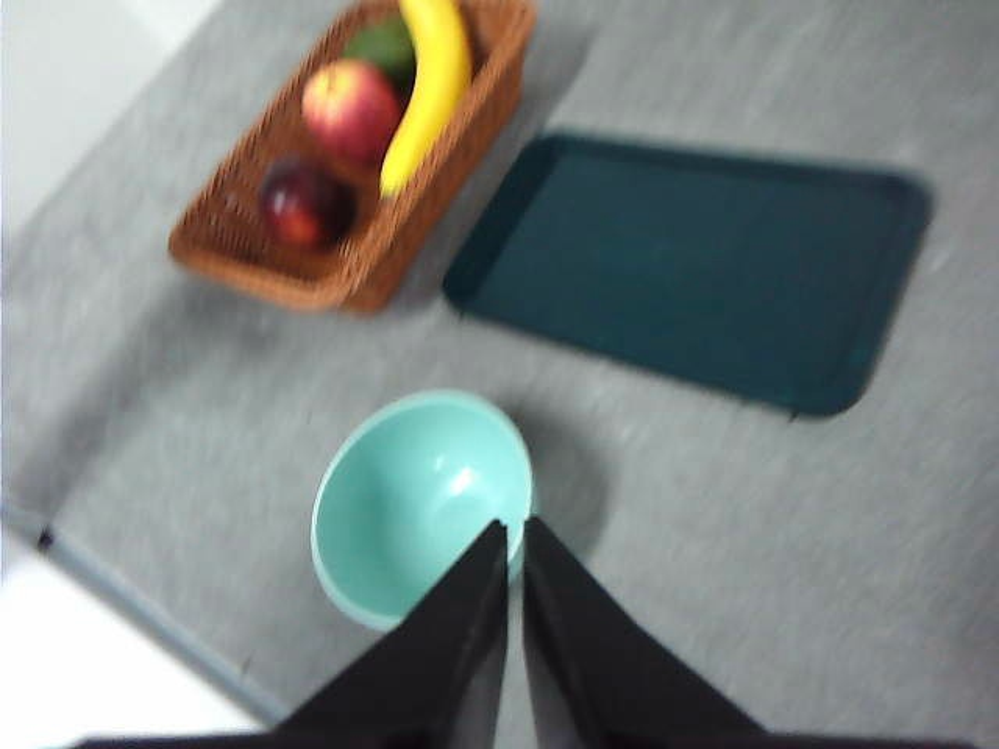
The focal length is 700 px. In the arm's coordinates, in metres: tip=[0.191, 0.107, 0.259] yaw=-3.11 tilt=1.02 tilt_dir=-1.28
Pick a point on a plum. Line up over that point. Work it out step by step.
Plum: at (305, 205)
Going straight down, the gripper lands at: (719, 727)
Gap right in the image ≈ -0.222 m
Gap up in the image ≈ 0.330 m
Image right, in the arm's axes = (cos(yaw), sin(yaw)) = (cos(-3.11), sin(-3.11)) = (-1.000, -0.032)
Image up, in the arm's axes = (-sin(yaw), cos(yaw)) = (0.032, -1.000)
Move = gap right × image right + gap up × image up = -0.222 × (-1.000, -0.032) + 0.330 × (0.032, -1.000) = (0.233, -0.323) m
New position = tip + move = (0.191, 0.107) + (0.233, -0.323) = (0.424, -0.216) m
Length of the move = √(0.233² + (-0.323)²) = 0.398 m
Lined up before the move (within 0.02 m)? 0.398 ≥ 0.02, so no
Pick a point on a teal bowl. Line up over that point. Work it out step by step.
Teal bowl: at (419, 503)
Going straight down, the gripper lands at: (719, 727)
Gap right in the image ≈ -0.144 m
Gap up in the image ≈ 0.117 m
Image right, in the arm's axes = (cos(yaw), sin(yaw)) = (cos(-3.11), sin(-3.11)) = (-1.000, -0.032)
Image up, in the arm's axes = (-sin(yaw), cos(yaw)) = (0.032, -1.000)
Move = gap right × image right + gap up × image up = -0.144 × (-1.000, -0.032) + 0.117 × (0.032, -1.000) = (0.148, -0.112) m
New position = tip + move = (0.191, 0.107) + (0.148, -0.112) = (0.339, -0.005) m
Length of the move = √(0.148² + (-0.112)²) = 0.186 m
Lined up before the move (within 0.02 m)? 0.186 ≥ 0.02, so no
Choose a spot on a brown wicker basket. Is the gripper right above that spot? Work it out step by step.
Brown wicker basket: at (351, 270)
Going straight down, the gripper lands at: (719, 727)
Gap right in the image ≈ -0.173 m
Gap up in the image ≈ 0.254 m
Image right, in the arm's axes = (cos(yaw), sin(yaw)) = (cos(-3.11), sin(-3.11)) = (-1.000, -0.032)
Image up, in the arm's axes = (-sin(yaw), cos(yaw)) = (0.032, -1.000)
Move = gap right × image right + gap up × image up = -0.173 × (-1.000, -0.032) + 0.254 × (0.032, -1.000) = (0.181, -0.248) m
New position = tip + move = (0.191, 0.107) + (0.181, -0.248) = (0.372, -0.141) m
Length of the move = √(0.181² + (-0.248)²) = 0.307 m
Lined up (within 0.02 m)? 0.307 ≥ 0.02, so no
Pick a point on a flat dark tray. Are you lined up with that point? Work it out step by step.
Flat dark tray: at (695, 266)
Going straight down, the gripper lands at: (719, 727)
Gap right in the image ≈ 0.028 m (as if seen from straight overhead; perspective puts the point's pixel left of the landing spot)
Gap up in the image ≈ 0.243 m
Image right, in the arm's axes = (cos(yaw), sin(yaw)) = (cos(-3.11), sin(-3.11)) = (-1.000, -0.032)
Image up, in the arm's axes = (-sin(yaw), cos(yaw)) = (0.032, -1.000)
Move = gap right × image right + gap up × image up = 0.028 × (-1.000, -0.032) + 0.243 × (0.032, -1.000) = (-0.020, -0.244) m
New position = tip + move = (0.191, 0.107) + (-0.020, -0.244) = (0.171, -0.137) m
Length of the move = √((-0.020)² + (-0.244)²) = 0.245 m
Lined up (within 0.02 m)? 0.245 ≥ 0.02, so no
